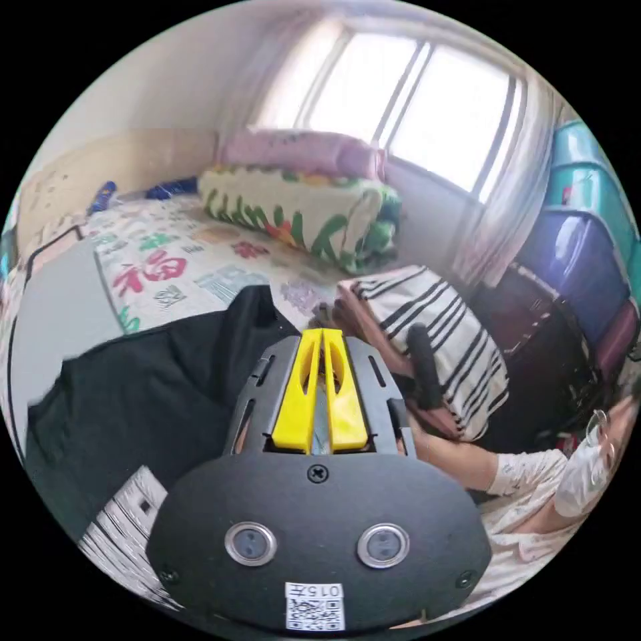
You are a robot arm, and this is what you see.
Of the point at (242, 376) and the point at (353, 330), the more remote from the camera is the point at (353, 330).
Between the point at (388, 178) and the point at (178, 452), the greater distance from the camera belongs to the point at (388, 178).
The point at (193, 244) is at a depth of 659 millimetres.
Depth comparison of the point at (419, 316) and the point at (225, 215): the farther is the point at (225, 215).
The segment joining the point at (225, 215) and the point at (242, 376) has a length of 1027 millimetres.
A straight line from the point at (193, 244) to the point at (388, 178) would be 1331 millimetres long.
